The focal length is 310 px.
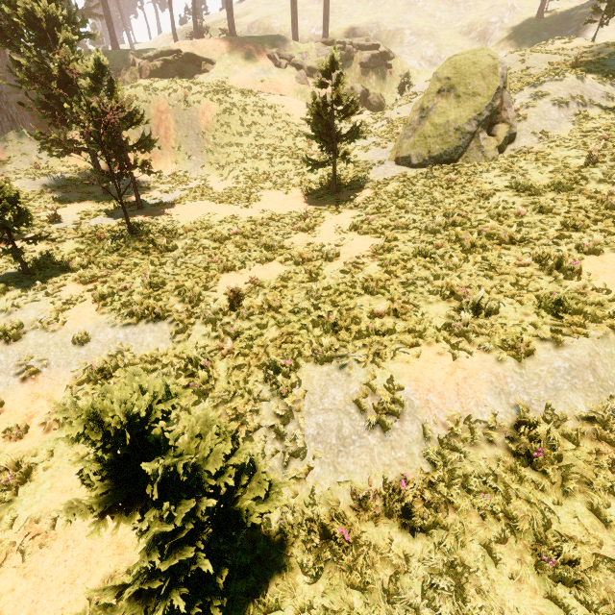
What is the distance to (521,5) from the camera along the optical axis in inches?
1609

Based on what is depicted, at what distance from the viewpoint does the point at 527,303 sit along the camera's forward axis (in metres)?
6.23

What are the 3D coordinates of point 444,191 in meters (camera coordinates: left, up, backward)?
(-5.74, 4.85, -12.89)

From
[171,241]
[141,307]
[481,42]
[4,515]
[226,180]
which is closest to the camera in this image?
[4,515]

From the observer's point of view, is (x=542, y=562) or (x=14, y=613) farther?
(x=14, y=613)

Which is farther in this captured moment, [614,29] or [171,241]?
[614,29]

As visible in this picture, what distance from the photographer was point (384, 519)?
14.1ft

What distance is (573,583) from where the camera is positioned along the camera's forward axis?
11.0 feet

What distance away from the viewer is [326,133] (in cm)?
1529

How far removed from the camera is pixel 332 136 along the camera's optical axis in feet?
51.4

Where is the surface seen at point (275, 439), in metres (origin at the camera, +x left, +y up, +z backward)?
(0.59, -2.41, -5.62)

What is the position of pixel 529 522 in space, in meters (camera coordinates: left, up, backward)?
(-2.82, -2.72, -3.89)

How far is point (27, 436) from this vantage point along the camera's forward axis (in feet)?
21.4

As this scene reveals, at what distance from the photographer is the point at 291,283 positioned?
30.1 feet

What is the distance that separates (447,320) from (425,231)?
550cm

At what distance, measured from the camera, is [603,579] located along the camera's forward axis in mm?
3396

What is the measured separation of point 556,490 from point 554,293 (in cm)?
368

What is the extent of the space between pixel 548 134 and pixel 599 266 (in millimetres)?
10925

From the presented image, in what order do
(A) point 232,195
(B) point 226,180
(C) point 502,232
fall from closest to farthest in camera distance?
(C) point 502,232, (A) point 232,195, (B) point 226,180

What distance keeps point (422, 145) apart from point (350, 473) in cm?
1608

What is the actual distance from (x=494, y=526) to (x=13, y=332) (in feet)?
36.6

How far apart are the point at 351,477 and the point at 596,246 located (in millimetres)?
7753
